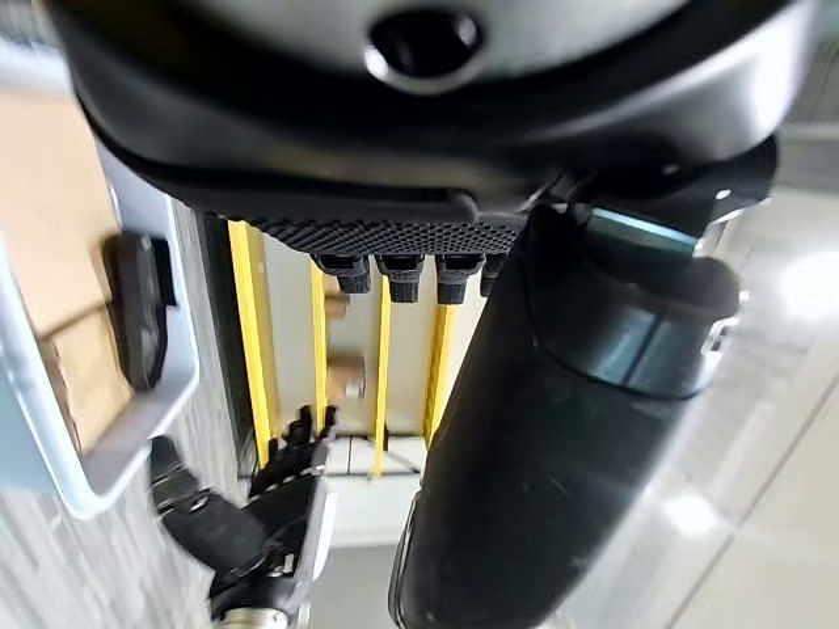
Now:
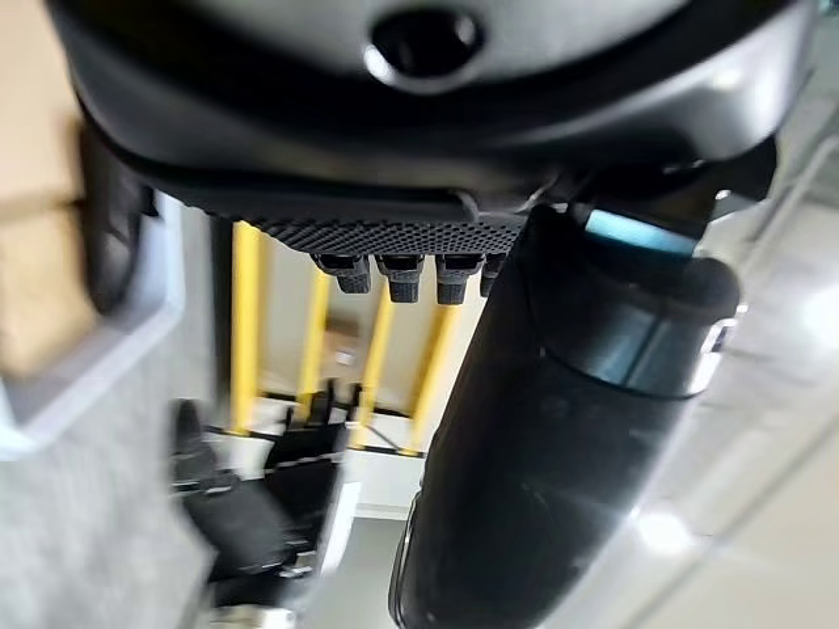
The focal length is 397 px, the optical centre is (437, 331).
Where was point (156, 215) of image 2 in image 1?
[174, 304]
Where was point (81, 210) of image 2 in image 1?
[113, 309]
